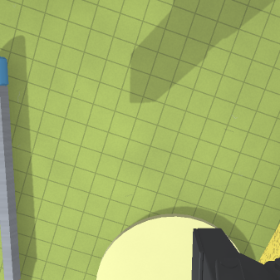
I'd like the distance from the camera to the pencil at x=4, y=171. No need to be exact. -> roughly 154 millimetres
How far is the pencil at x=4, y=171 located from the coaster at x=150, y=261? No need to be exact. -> roughly 93 millimetres
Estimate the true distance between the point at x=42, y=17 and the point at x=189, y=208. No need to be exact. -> roughly 126 millimetres
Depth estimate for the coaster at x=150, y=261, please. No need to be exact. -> roughly 165 millimetres
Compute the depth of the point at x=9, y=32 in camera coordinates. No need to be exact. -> roughly 152 millimetres
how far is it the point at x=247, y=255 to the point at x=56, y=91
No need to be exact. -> roughly 140 millimetres
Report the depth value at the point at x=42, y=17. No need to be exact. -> roughly 150 millimetres
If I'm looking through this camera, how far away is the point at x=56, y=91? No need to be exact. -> roughly 155 millimetres
